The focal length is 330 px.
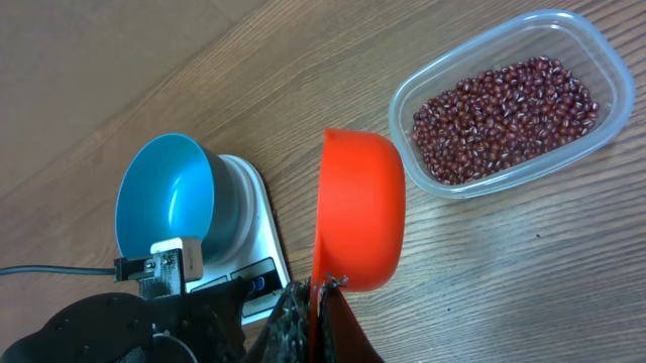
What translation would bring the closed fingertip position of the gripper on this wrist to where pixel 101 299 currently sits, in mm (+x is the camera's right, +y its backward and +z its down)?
(-141, -114, 42)

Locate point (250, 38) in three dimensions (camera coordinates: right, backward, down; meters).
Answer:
(-0.105, -0.494, -0.214)

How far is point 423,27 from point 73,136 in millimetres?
687

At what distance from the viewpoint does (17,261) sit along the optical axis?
71.1 centimetres

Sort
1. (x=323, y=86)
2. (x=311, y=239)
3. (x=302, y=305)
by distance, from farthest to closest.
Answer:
(x=323, y=86)
(x=311, y=239)
(x=302, y=305)

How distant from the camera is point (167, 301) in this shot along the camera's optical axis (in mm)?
275

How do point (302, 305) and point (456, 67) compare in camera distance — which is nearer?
point (302, 305)

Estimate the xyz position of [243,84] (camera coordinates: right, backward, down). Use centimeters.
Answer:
(-11.3, -48.2, -14.1)

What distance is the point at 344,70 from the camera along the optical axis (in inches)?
15.95

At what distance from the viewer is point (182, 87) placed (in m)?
0.549

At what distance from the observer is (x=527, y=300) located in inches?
10.88

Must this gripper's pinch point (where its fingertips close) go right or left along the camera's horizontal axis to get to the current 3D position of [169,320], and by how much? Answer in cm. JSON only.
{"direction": "left", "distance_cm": 12.7}

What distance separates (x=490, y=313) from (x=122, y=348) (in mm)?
283

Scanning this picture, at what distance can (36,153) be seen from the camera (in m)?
0.678

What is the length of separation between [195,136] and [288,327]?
49.4cm

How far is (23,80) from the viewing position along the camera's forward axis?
513 millimetres

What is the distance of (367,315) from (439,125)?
0.202 meters

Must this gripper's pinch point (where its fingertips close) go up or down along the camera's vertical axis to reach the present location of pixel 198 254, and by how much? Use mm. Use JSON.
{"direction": "down", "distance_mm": 34}

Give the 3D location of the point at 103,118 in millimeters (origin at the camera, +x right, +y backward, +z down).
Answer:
(-424, -635, -120)

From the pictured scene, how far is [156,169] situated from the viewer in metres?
0.418

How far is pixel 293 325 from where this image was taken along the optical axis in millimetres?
68

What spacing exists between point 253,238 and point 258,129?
152 millimetres

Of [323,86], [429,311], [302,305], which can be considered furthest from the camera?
[323,86]

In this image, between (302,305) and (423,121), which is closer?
(302,305)

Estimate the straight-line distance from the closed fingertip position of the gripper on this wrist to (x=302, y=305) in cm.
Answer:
1.9

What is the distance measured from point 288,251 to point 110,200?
395 mm

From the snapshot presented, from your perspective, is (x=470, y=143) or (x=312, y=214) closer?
(x=470, y=143)
